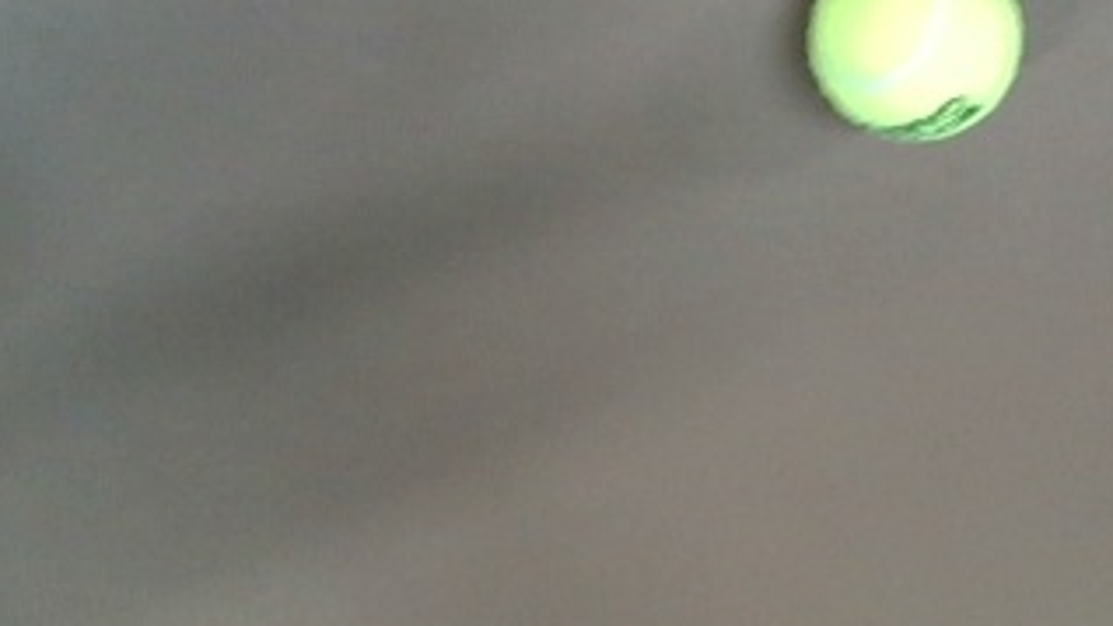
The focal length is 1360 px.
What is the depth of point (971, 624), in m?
0.611
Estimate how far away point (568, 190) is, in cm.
49.7
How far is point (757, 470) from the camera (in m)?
0.561
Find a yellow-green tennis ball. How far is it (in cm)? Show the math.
Position in the image: (918, 22)
Edges: (806, 38), (1023, 38)
Size in pixels = 1023 − 806 = 217 px
Real size ≈ 7.0 cm
Depth = focal length × real size / size in pixels = 1360 × 7.0 / 217 = 43.9 cm
